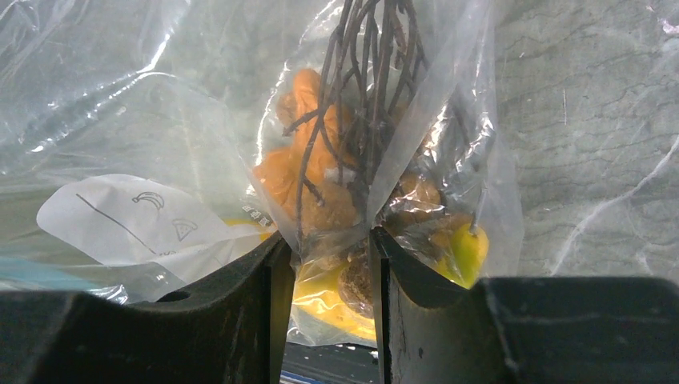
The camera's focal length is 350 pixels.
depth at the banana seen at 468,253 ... 6 inches.
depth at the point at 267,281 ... 4 inches.
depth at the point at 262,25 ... 6 inches.
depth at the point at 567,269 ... 6 inches.
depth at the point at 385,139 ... 6 inches.
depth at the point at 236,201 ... 9 inches.
